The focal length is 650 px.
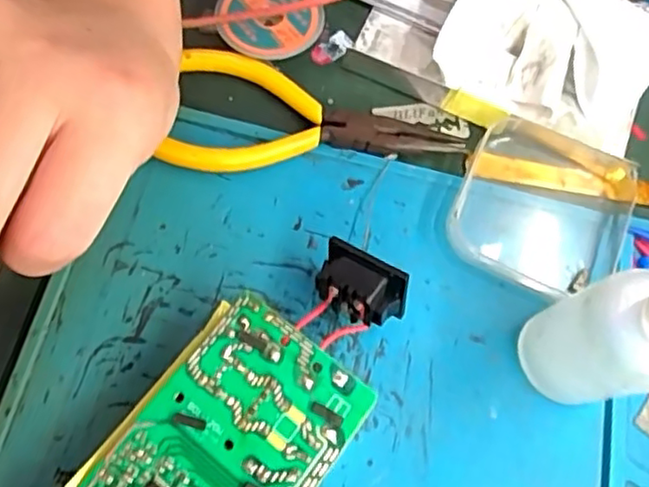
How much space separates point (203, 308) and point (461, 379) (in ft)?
0.32

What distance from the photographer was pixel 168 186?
25.2cm

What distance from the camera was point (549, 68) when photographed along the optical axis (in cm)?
27.0

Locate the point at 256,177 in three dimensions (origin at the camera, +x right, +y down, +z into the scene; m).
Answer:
(-0.028, -0.027, 0.258)

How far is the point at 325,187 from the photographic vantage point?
26.0 centimetres

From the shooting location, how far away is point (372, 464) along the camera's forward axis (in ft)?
0.76

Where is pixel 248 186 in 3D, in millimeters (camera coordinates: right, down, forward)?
(-31, -23, 257)

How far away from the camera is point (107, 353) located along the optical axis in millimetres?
231

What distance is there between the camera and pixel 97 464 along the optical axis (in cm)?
20.0

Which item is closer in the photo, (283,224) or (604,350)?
(604,350)

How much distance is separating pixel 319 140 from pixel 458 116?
6.4cm

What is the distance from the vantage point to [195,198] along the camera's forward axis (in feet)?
0.83

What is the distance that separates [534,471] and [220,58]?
0.20 m

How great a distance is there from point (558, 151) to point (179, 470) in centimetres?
18.9

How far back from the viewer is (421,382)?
242 mm

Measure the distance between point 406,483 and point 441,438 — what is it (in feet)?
0.06

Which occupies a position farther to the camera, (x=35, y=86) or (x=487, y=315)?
(x=487, y=315)

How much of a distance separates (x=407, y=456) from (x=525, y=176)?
12.1 cm

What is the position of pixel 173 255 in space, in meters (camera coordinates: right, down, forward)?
(-0.058, 0.004, 0.245)

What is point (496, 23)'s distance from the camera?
28.4cm

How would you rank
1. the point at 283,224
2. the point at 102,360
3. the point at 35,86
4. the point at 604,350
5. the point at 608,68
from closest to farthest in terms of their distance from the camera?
1. the point at 35,86
2. the point at 604,350
3. the point at 102,360
4. the point at 283,224
5. the point at 608,68

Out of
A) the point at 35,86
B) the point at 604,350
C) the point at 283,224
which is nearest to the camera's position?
the point at 35,86

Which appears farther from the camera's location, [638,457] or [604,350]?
[638,457]
